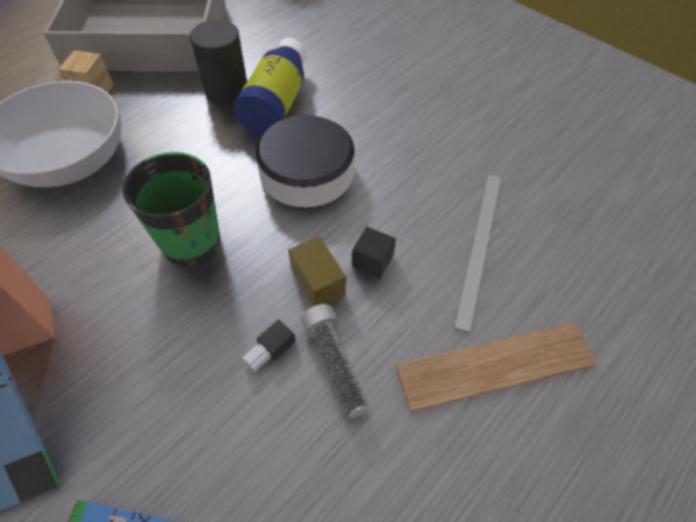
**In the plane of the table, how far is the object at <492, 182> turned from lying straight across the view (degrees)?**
73

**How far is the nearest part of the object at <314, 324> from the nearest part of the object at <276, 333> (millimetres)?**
7

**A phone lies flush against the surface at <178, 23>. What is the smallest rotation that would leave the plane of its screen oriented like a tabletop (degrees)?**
0

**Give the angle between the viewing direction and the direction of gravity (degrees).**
34

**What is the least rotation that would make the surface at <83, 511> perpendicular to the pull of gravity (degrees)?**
0

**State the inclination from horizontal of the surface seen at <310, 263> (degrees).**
0

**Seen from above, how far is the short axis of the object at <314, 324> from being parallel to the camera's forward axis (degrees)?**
67

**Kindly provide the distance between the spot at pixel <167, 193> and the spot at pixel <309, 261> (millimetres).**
128

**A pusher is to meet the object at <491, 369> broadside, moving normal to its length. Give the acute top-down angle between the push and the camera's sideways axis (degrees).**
75

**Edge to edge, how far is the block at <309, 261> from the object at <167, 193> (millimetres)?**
60

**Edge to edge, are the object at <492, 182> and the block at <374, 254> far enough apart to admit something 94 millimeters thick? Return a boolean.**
False

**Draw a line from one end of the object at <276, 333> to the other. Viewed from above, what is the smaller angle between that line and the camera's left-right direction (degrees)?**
47

